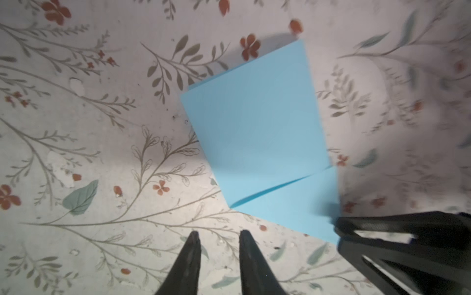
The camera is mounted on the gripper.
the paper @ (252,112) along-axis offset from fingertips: 0.070 meters
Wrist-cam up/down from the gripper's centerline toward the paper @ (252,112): up
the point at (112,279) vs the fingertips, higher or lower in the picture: lower
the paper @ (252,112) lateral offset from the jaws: right 0.027 meters
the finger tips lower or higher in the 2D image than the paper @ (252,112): lower
